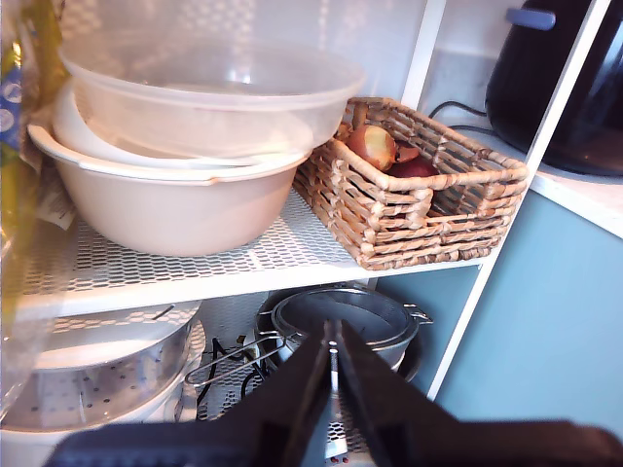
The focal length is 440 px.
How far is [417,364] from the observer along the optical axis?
66.2 centimetres

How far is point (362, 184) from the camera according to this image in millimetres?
423

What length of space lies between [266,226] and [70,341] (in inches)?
8.13

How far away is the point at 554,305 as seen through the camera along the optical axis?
1.826ft

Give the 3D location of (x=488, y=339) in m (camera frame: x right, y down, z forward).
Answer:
(0.250, 0.147, 0.668)

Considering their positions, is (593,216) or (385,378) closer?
(385,378)

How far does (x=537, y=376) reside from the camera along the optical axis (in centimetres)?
59.5

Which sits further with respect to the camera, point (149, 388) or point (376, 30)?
point (376, 30)

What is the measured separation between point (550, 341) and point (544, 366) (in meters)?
0.038

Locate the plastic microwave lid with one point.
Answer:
(209, 93)

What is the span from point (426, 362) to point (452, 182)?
1.229ft

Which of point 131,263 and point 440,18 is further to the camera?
point 440,18

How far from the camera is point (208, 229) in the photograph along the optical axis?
37.5cm

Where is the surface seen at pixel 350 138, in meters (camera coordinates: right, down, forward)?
(0.036, -0.133, 0.564)

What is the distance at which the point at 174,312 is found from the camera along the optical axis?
46.9cm

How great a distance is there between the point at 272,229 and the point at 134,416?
24.7 centimetres

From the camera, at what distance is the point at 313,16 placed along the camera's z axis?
23.82 inches

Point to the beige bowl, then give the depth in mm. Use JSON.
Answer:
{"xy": [164, 204], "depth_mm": 339}

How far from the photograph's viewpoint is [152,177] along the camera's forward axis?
308mm
